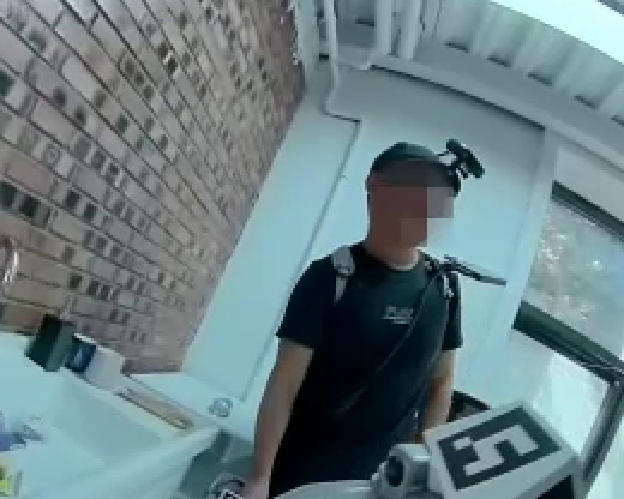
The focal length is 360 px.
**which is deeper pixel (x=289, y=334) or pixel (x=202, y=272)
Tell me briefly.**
Probably pixel (x=202, y=272).

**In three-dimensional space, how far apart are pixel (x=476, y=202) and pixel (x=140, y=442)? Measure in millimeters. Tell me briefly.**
Somewhere around 1863 mm.

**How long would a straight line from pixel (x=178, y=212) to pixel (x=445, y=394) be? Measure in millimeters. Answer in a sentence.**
It comes to 1055 mm.

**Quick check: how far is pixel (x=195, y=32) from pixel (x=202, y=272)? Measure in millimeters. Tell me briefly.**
About 979 mm apart.

